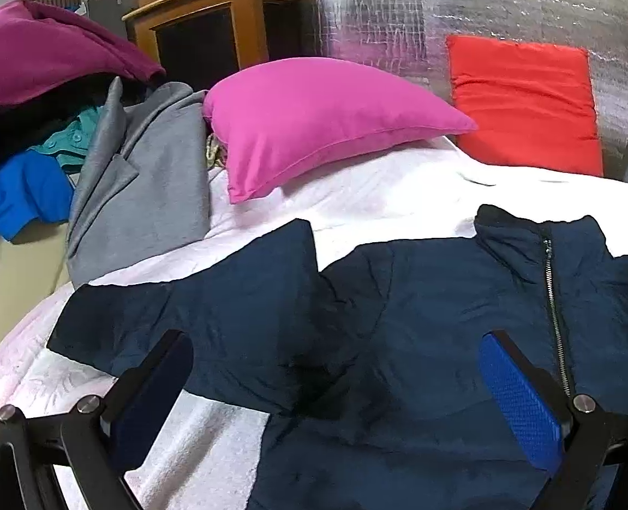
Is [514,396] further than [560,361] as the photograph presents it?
No

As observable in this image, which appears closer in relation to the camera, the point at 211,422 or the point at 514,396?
the point at 514,396

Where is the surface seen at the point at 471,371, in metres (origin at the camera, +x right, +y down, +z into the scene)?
(0.134, 0.103, 0.254)

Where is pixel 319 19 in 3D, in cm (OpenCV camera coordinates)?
(0.6, -66.3, 77.7)

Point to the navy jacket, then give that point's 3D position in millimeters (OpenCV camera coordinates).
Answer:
(444, 325), at (121, 68, 292)

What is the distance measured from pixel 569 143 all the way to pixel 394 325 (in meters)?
0.650

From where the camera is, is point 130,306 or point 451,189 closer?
point 130,306

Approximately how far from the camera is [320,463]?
20.6cm

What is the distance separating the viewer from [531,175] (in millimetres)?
523

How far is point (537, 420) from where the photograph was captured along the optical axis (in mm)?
64

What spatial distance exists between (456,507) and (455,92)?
819 mm

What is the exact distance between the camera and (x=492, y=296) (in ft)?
0.995

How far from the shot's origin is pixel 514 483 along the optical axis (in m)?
0.165

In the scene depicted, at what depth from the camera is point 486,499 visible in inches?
6.32

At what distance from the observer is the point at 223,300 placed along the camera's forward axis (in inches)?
11.33

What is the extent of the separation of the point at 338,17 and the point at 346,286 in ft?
2.658

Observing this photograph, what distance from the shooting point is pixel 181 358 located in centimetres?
10.2

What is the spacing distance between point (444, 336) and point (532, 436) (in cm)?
23.1
